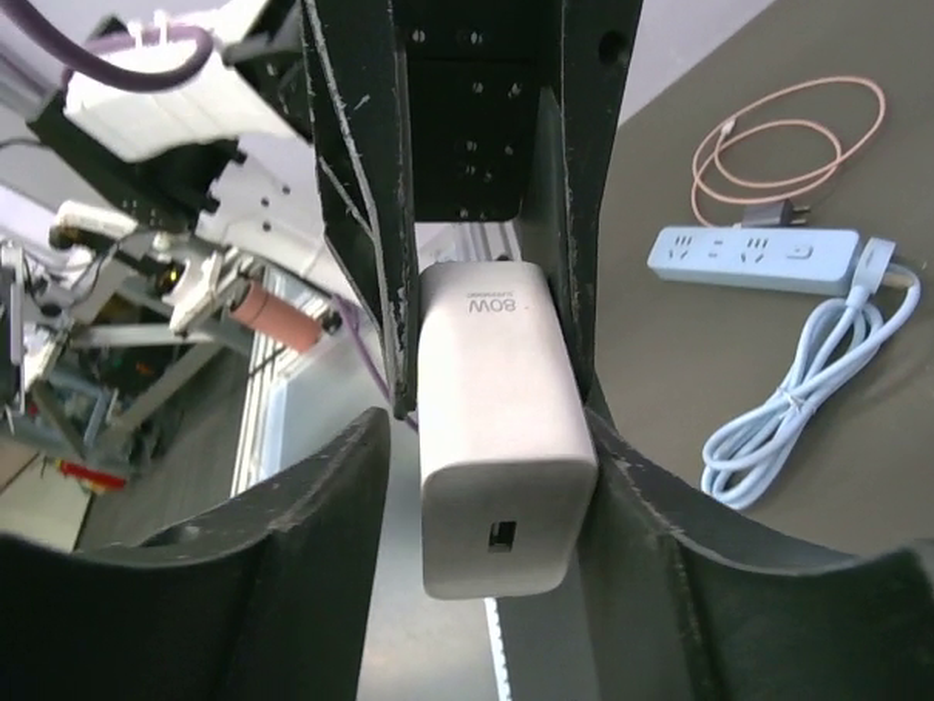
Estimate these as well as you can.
Operator: If the strip at (x=752, y=258) gets picked up only if it is not farther from the camera than the plug at (x=502, y=454), does the strip at (x=752, y=258) get picked up?
Robot: no
Operator: If the photo were rotated 180 degrees, which side of the strip at (x=752, y=258) would the plug at (x=502, y=454) be on, right or left?
Robot: right
Operator: If the camera image were flipped horizontally, on which side of the strip at (x=752, y=258) would the plug at (x=502, y=454) appear, left or right?
Robot: right
Operator: If a photographer sorted just the plug at (x=502, y=454) and the strip at (x=752, y=258) into near and far layers, would the strip at (x=752, y=258) go in the foreground or the background?
Robot: the background
